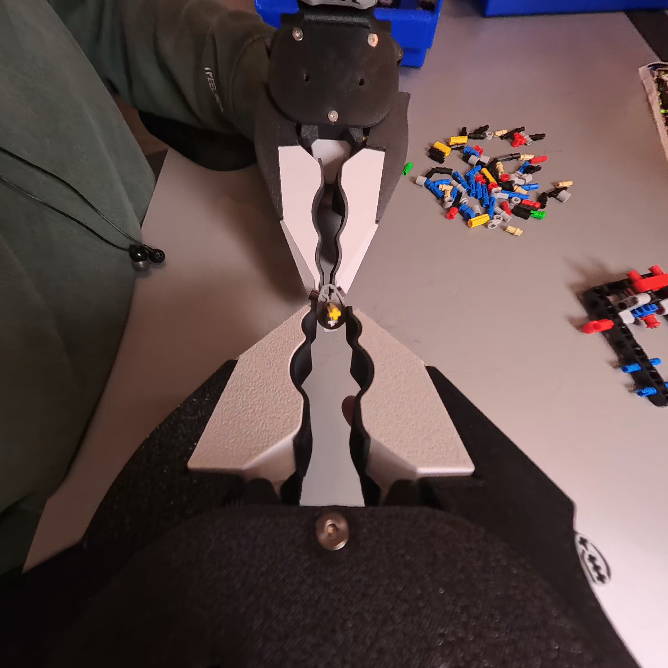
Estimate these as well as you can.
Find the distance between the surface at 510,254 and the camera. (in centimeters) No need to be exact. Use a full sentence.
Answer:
The surface at 510,254 is at a depth of 23 cm.
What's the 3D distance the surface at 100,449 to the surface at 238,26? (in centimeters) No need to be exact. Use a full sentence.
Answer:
The actual distance between the surface at 100,449 and the surface at 238,26 is close to 33 cm.
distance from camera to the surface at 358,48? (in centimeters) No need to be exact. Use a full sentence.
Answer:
From where the picture was taken, the surface at 358,48 is about 15 cm away.
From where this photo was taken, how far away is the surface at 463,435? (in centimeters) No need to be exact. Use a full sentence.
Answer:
The surface at 463,435 is at a depth of 7 cm.
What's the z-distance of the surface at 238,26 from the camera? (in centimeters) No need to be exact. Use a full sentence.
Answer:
Relative to the camera, the surface at 238,26 sits at a depth of 22 cm.
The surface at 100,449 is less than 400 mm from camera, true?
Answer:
yes
